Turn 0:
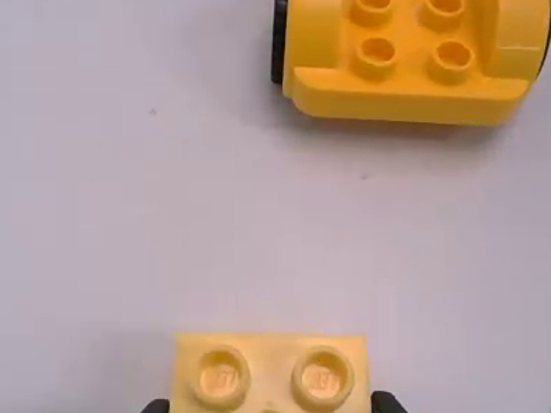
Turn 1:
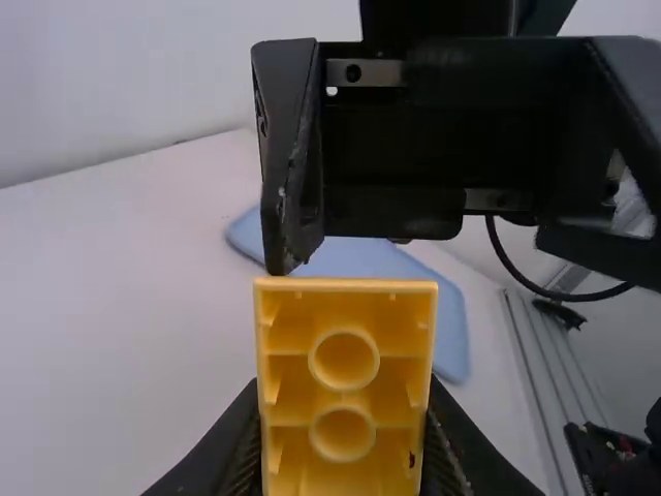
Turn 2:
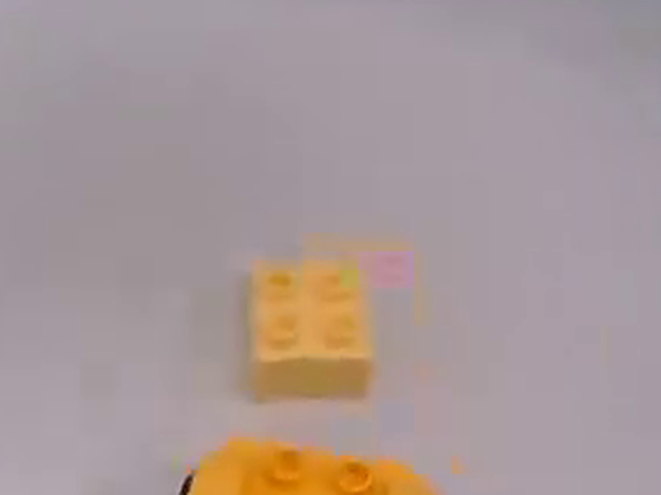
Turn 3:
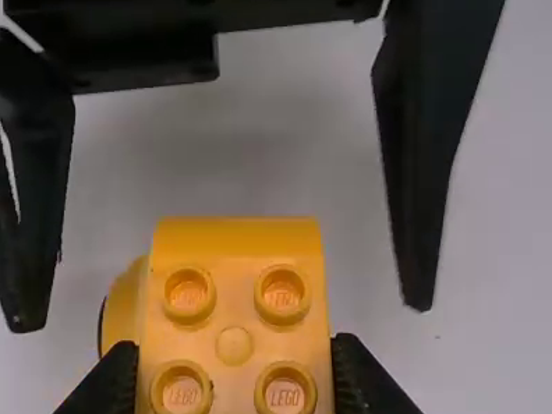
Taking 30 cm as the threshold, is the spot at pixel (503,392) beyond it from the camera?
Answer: no
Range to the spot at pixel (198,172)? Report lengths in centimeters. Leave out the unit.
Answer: 21.3
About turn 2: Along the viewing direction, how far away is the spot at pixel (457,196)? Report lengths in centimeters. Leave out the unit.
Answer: 32.2
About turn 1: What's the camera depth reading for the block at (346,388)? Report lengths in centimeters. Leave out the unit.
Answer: 7.4
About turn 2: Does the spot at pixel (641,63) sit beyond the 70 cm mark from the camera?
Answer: no
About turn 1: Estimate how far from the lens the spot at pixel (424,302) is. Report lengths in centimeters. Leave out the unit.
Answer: 7.4
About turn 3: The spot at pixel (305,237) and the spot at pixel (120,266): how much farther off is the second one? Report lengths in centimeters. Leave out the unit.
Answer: 9.3
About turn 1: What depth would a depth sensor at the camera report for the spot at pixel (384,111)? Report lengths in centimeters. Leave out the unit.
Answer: 14.2
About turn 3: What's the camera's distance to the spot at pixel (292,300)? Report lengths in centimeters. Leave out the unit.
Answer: 9.6
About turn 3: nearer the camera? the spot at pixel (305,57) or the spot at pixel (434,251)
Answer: spot at pixel (434,251)
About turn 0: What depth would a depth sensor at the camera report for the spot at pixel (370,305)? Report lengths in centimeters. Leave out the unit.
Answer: 11.6
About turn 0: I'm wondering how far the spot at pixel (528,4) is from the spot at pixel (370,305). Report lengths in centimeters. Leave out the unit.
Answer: 7.2
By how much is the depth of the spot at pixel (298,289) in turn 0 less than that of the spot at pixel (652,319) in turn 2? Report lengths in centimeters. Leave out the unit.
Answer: 17.0
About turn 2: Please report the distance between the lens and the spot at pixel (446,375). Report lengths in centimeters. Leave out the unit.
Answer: 26.6
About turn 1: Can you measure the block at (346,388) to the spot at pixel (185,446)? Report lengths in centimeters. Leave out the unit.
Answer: 27.4
